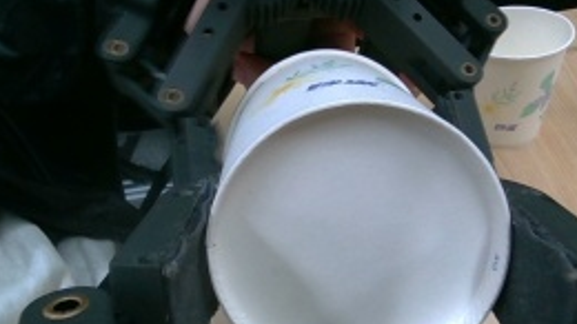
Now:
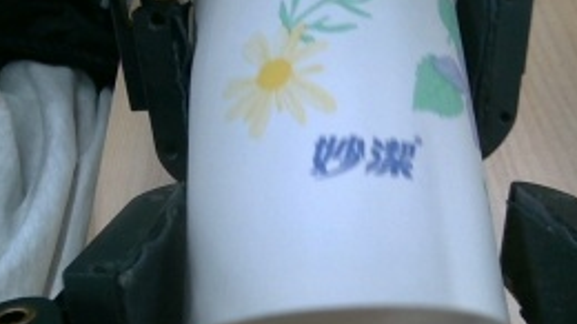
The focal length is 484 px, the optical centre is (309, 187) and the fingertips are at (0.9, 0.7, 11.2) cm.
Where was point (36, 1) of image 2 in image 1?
[89, 191]
